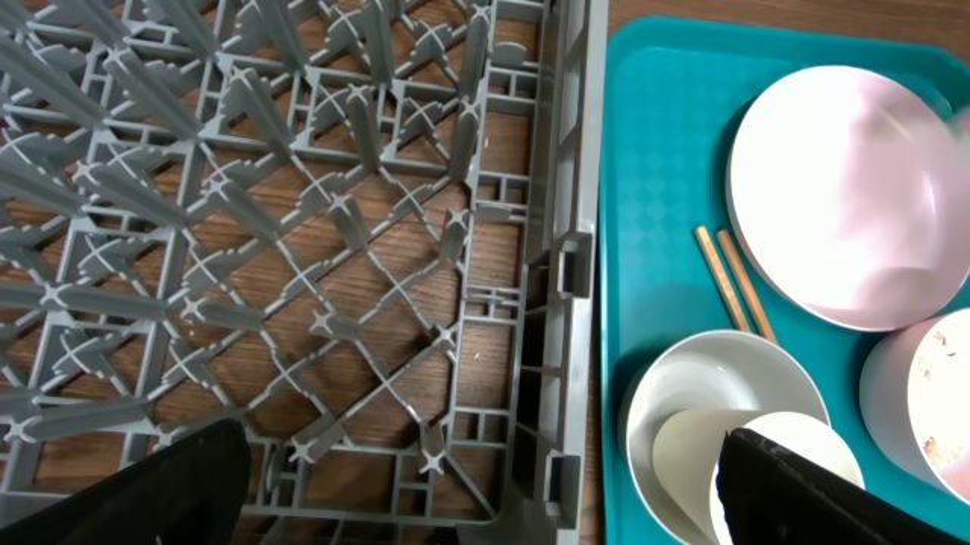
How is the small white cup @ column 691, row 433 positioned relative to the camera? Give its x, y, z in m, where the axes are x right, y down, z forward.
(0.111, 0.086, 0.264)
